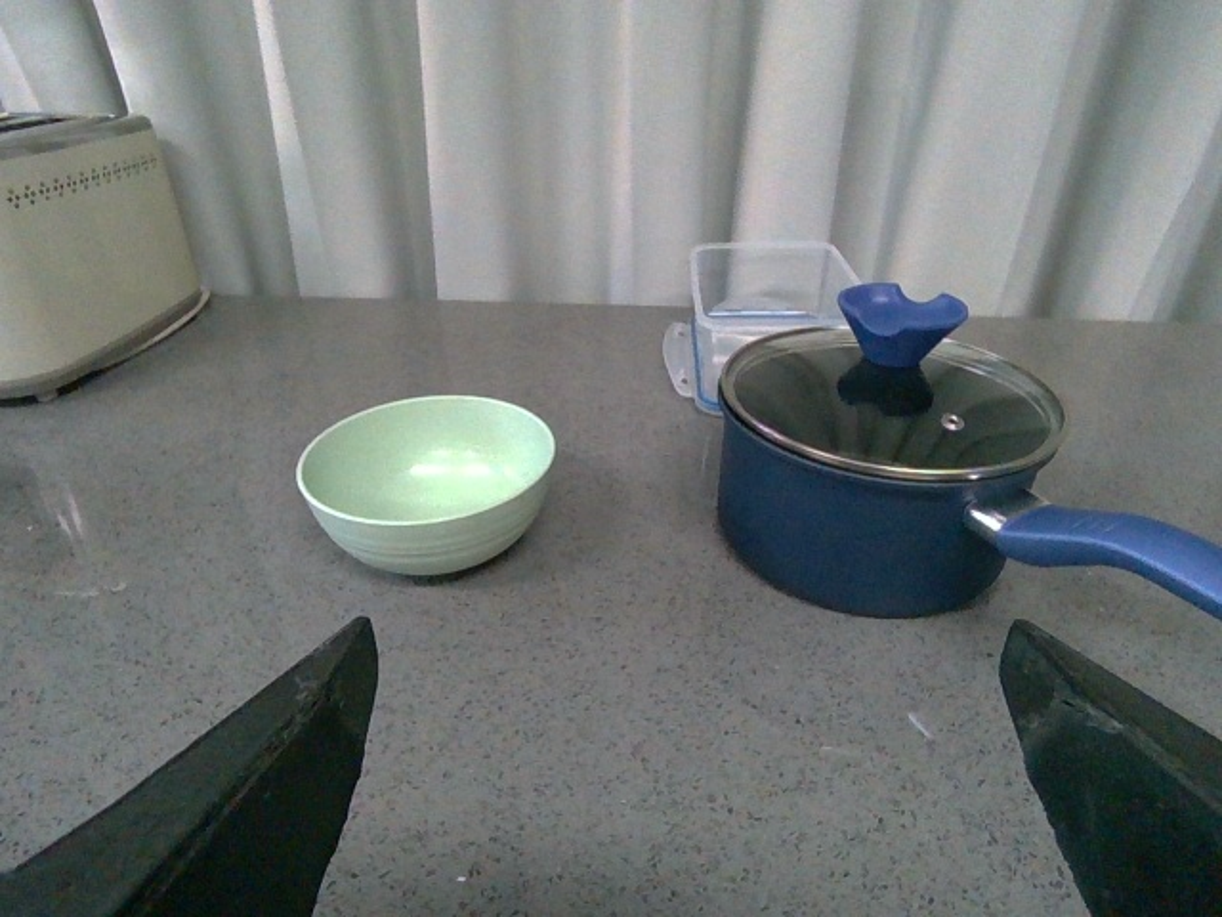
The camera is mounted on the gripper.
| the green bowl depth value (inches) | 18 |
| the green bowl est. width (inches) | 5 |
